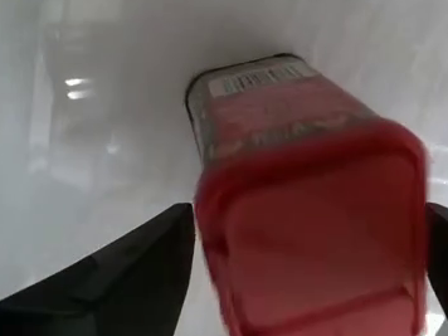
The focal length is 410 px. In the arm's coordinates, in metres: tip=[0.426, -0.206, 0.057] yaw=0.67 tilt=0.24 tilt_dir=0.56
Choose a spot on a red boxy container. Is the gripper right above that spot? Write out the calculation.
Red boxy container: pixel (296, 191)
Going straight down, the gripper lands at: (311, 219)
Gap right in the picture ≈ -0.011 m
Gap up in the picture ≈ 0.020 m
Picture right, in the arm's axes = (cos(yaw), sin(yaw)) = (cos(0.67), sin(0.67)) = (0.784, 0.621)
Picture up, in the arm's axes = (-sin(yaw), cos(yaw)) = (-0.621, 0.784)
Move = gap right * picture right + gap up * picture up = -0.011 * (0.784, 0.621) + 0.020 * (-0.621, 0.784) = (-0.021, 0.009) m
Target = tip + move = (0.426, -0.206) + (-0.021, 0.009) = (0.405, -0.197) m
Distance to move = sqrt((-0.021)^2 + 0.009^2) = 0.023 m
Lined up (within 0.02 m)? 0.023 >= 0.02, so no
